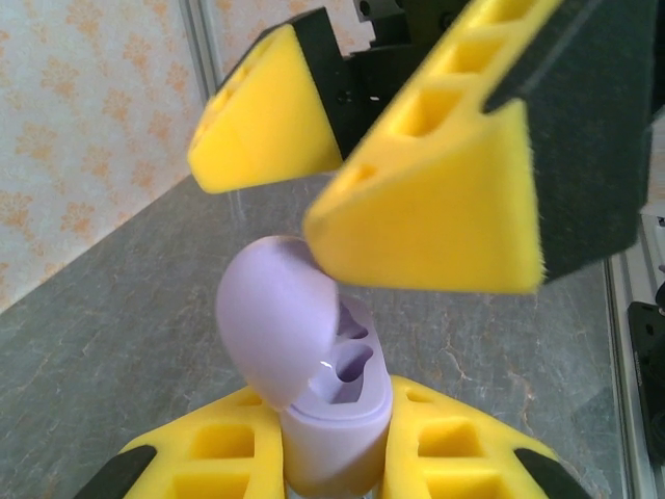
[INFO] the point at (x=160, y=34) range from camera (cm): 68.8
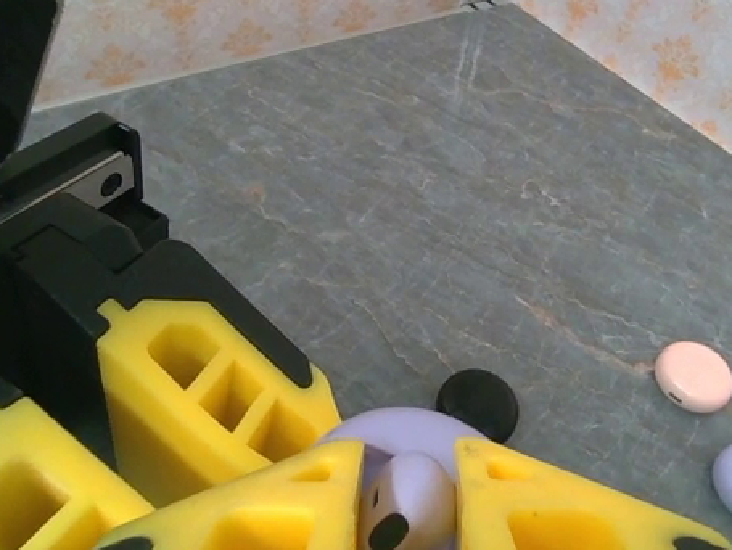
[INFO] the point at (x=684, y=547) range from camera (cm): 6.1
